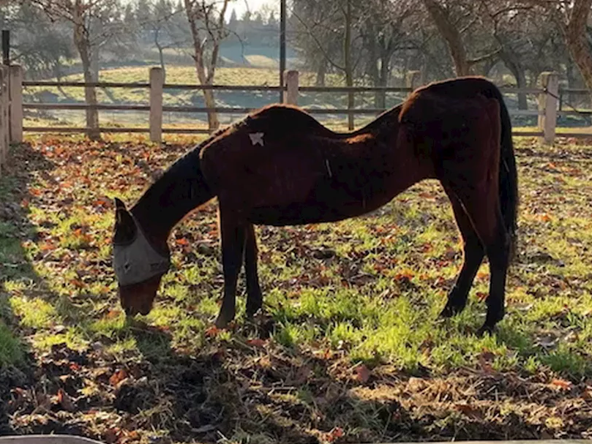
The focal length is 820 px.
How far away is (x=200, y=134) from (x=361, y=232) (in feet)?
28.6

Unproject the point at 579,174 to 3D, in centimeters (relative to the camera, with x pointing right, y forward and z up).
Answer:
(397, 1143, 66)

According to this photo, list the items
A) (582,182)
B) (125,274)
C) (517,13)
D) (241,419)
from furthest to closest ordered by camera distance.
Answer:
(517,13) → (582,182) → (125,274) → (241,419)

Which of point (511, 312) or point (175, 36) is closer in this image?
point (511, 312)

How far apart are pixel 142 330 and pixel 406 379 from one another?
4.97ft

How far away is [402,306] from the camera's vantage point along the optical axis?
504 centimetres

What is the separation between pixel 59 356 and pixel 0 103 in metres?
7.65

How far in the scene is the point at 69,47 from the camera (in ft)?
125

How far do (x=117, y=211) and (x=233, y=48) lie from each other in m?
55.2

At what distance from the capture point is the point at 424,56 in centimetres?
3619

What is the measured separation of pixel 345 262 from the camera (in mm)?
6259

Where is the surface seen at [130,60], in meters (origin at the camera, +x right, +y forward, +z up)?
(-9.67, 48.27, 9.47)

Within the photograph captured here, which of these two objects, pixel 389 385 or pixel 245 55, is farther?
pixel 245 55

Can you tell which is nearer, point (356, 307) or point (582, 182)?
point (356, 307)

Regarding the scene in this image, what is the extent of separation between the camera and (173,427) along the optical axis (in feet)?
11.1

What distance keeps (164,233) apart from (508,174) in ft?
6.54

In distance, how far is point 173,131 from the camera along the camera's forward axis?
49.3 feet

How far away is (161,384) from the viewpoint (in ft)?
12.5

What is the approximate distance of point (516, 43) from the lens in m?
36.4

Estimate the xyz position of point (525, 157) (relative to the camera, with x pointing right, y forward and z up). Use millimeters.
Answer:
(3723, 13314, 1047)

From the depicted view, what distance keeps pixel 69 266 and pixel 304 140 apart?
7.65 feet

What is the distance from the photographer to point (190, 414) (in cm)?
353

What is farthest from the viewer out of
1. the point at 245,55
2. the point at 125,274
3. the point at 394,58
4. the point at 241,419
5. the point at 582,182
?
the point at 245,55
